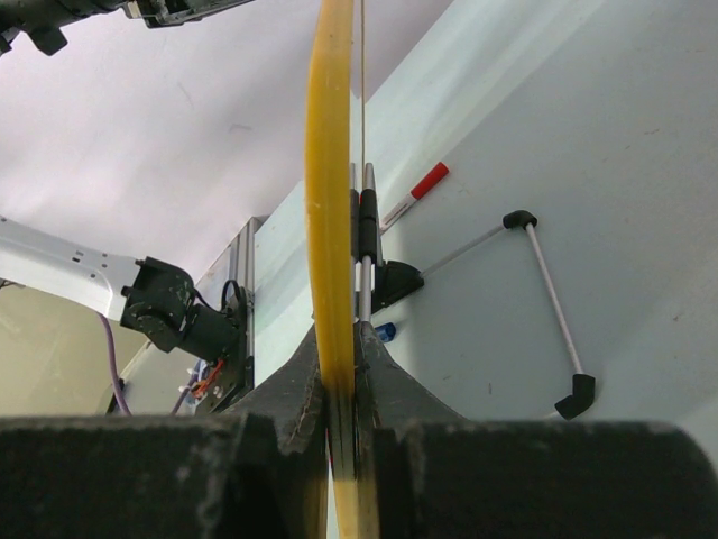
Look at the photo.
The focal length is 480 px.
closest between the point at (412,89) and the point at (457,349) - The point at (457,349)
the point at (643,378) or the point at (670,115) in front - The point at (643,378)
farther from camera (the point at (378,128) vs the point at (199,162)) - The point at (199,162)
